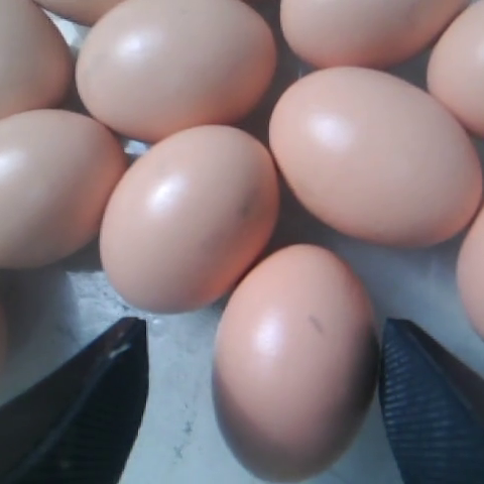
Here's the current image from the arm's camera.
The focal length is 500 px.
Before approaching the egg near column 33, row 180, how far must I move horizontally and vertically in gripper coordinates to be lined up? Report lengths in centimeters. Left: 5.7 cm, up: 3.8 cm
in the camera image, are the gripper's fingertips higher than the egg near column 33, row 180 No
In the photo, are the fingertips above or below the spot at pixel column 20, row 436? Above
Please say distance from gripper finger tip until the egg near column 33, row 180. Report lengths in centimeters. Around 7.1 cm
